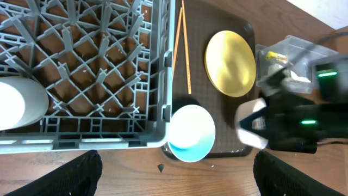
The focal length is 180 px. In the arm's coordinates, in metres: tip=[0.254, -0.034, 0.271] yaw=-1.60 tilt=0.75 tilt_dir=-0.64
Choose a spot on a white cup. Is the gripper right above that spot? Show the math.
White cup: pixel (19, 103)
Going straight down, the gripper lands at: (106, 132)
Error right in the picture ~ -0.110 m
Error up in the picture ~ 0.039 m
Picture right, in the arm's axes = (cos(yaw), sin(yaw)) = (cos(-1.60), sin(-1.60)) = (-0.029, -1.000)
Picture up, in the arm's axes = (-sin(yaw), cos(yaw)) = (1.000, -0.029)
Move = error right * picture right + error up * picture up = -0.110 * (-0.029, -1.000) + 0.039 * (1.000, -0.029) = (0.042, 0.109) m
Target = tip + move = (0.254, -0.034) + (0.042, 0.109) = (0.296, 0.075) m
Distance to move = sqrt(0.042**2 + 0.109**2) = 0.117 m
Lined up (within 0.02 m)? 0.117 >= 0.02, so no
